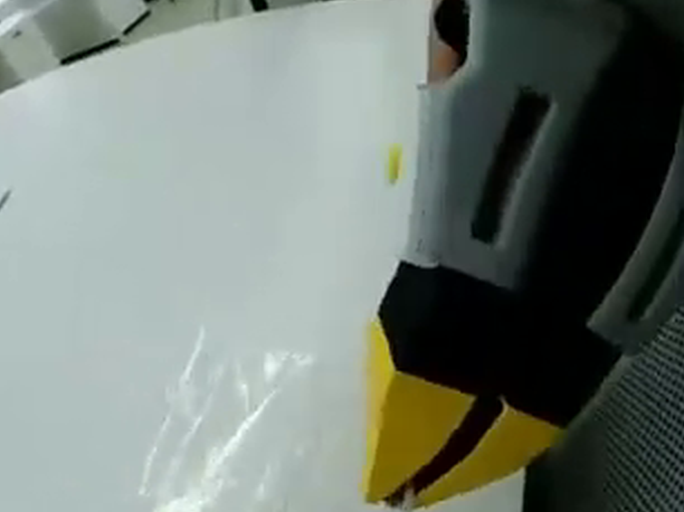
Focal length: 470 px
* **distance from camera to point (124, 36):** 395.5 centimetres
* **farther object (point (260, 144) | point (193, 30)):** point (193, 30)
* **camera-nearest of point (157, 262) and point (481, 115):** point (481, 115)
